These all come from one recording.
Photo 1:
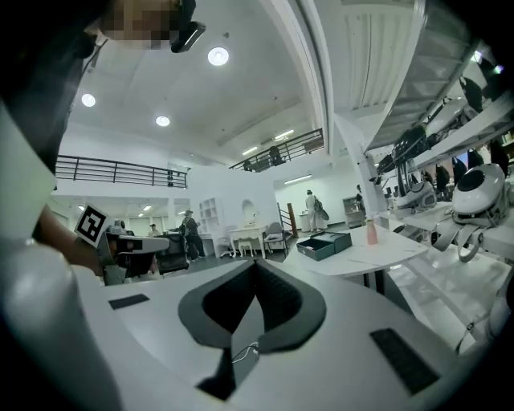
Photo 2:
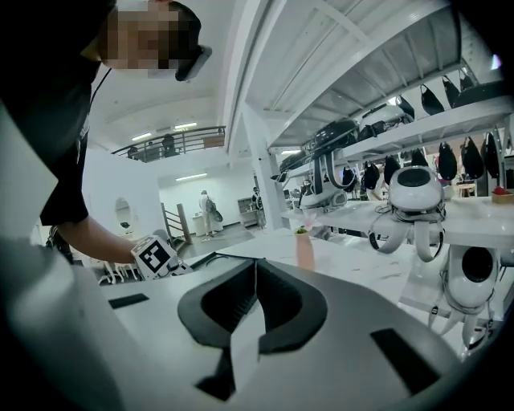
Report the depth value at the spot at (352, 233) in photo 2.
~1.29 m
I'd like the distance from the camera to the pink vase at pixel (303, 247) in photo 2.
~0.33 m
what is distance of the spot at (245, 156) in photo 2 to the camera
~4.00 m
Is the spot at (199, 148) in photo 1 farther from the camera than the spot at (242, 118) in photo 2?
yes
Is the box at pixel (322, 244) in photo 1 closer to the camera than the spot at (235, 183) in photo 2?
yes
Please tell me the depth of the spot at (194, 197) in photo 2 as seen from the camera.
~4.53 m
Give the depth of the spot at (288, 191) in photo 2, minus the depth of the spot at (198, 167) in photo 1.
1.20 m
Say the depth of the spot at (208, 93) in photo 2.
~3.92 m
